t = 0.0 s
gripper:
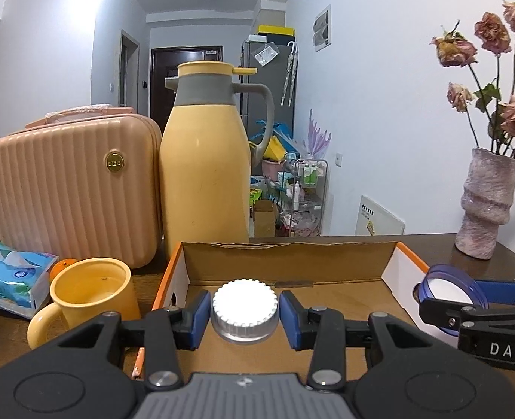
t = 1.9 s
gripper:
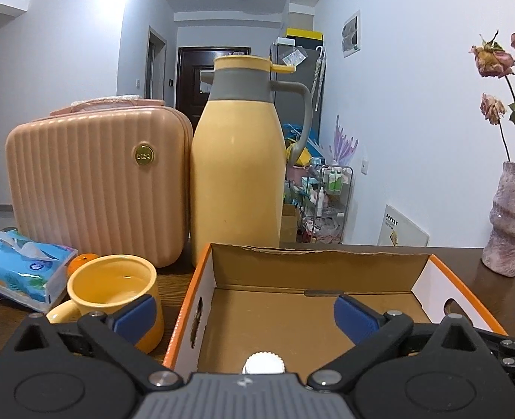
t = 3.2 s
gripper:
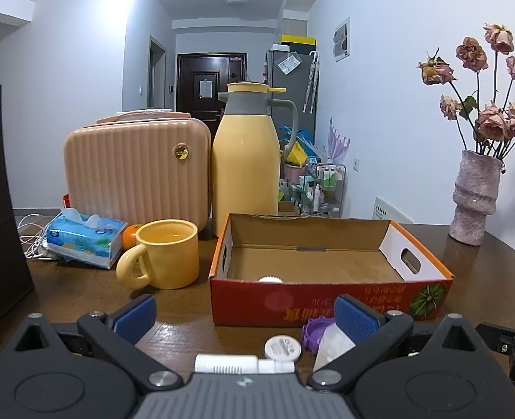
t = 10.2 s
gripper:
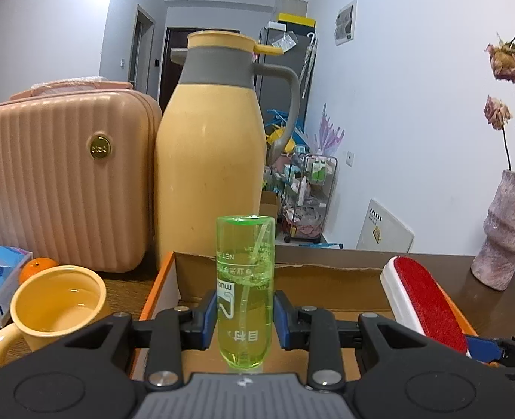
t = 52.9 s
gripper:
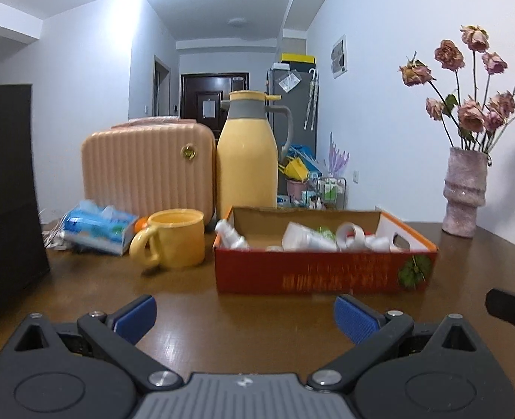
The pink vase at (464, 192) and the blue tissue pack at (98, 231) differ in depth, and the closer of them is the blue tissue pack.
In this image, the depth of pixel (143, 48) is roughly 2631 mm.
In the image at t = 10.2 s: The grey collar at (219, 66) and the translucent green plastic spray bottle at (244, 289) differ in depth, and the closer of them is the translucent green plastic spray bottle.
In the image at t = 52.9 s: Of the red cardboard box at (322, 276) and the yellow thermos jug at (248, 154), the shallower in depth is the red cardboard box.
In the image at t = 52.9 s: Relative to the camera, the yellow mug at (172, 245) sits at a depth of 419 mm.
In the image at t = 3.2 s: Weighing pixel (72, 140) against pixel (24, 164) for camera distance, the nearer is pixel (72, 140).
